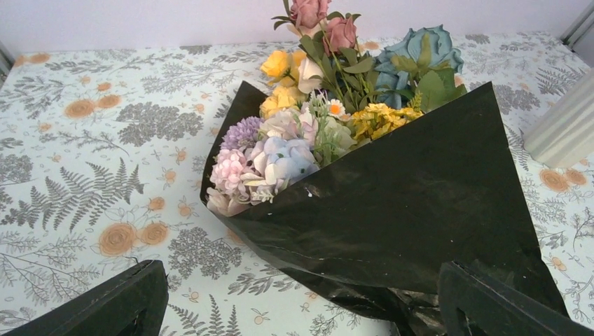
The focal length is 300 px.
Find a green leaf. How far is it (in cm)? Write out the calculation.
Location: (365, 63)
Edge pixels: (349, 72), (374, 60)
Span in pixels = √((374 − 349)² + (72 − 60)²) = 28 px
Real span ≈ 3.3 cm
Depth = focal length × real span / span in pixels = 300 × 3.3 / 28 = 35.4 cm
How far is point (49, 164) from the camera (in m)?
0.398
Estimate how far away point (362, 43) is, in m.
0.623
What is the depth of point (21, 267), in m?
0.322
